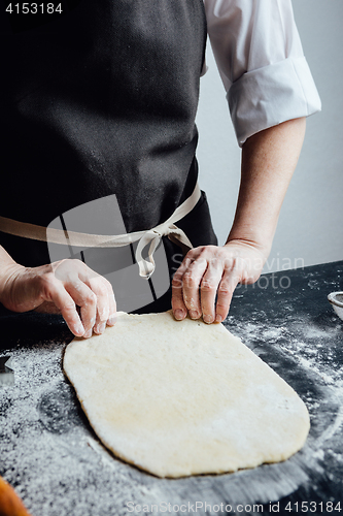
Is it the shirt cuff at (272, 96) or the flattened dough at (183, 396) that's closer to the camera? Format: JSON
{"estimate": "flattened dough"}
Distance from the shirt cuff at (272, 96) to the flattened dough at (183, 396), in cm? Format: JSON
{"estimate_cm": 49.1}
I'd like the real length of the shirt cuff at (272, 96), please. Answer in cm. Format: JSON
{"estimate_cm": 14.1}
